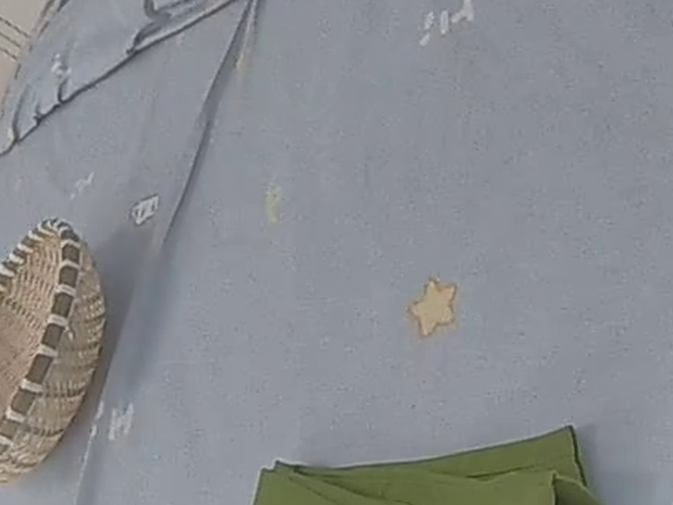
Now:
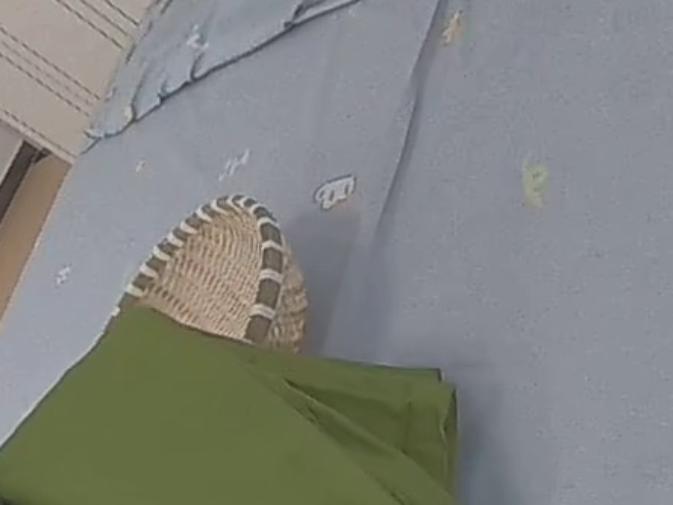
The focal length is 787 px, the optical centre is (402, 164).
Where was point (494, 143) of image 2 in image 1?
[251, 167]
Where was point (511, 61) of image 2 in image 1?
[274, 91]
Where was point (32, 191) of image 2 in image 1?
out of view
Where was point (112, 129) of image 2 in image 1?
out of view
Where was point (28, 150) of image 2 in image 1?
out of view
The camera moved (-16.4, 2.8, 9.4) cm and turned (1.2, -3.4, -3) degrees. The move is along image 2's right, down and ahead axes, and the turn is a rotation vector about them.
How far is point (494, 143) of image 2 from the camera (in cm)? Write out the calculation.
In image 1: (251, 167)
Lens distortion: small
Without the rotation = (251, 167) rotated by (-1.2, 3.4, 3) degrees = (299, 177)
Disparity in x = 299 − 494 = -195 px
Pixels from centre = 299 − 402 = -103 px
Depth = (focal length × move right − pixels from centre × move ahead) / disparity = (787 × (-16.4) − (-103) × 9.4) / (-195) = (-12906.8 − (-968.2)) / (-195) = -11938.6 / (-195) = 61.2 cm
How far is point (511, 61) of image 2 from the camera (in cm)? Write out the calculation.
In image 1: (274, 91)
Lens distortion: small
Without the rotation = (274, 91) rotated by (-1.2, 3.4, 3) degrees = (325, 103)
Disparity in x = 325 − 511 = -186 px
Pixels from centre = 325 − 402 = -77 px
Depth = (focal length × move right − pixels from centre × move ahead) / disparity = (787 × (-16.4) − (-77) × 9.4) / (-186) = (-12906.8 − (-723.8)) / (-186) = -12183 / (-186) = 65.5 cm
